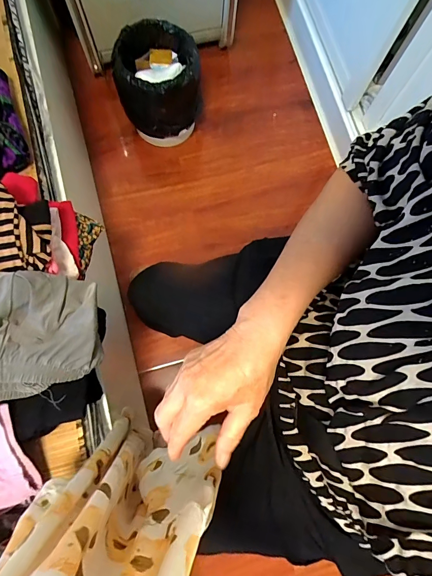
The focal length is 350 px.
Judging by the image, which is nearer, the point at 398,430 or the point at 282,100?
the point at 398,430

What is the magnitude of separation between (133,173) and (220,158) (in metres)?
0.279

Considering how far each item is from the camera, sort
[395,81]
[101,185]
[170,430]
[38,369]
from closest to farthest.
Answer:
[170,430] < [38,369] < [395,81] < [101,185]

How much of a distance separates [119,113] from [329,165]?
29.64 inches

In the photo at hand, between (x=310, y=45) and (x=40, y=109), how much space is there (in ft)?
3.215

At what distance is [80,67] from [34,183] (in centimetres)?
89.8

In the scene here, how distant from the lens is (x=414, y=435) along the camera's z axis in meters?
0.225

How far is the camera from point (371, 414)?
9.48 inches

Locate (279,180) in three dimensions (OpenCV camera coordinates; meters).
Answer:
(0.201, -0.343, 1.118)

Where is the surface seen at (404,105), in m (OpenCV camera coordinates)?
(0.527, -0.510, 0.984)

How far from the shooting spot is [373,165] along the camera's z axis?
30.6 centimetres

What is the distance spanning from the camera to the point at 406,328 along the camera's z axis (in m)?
0.231

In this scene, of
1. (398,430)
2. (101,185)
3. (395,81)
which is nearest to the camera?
(398,430)

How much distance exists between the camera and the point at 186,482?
372 mm

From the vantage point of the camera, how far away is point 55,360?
0.475 m

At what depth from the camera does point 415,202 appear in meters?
0.233

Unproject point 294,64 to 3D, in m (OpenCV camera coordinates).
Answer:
(0.283, -0.810, 1.277)

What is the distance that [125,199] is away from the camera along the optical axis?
1061mm

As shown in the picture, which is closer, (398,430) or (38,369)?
(398,430)

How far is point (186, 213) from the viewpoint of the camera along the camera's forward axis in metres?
1.072

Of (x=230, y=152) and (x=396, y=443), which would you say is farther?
(x=230, y=152)

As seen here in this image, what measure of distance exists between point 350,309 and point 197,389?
13.9cm

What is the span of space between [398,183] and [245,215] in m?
0.834
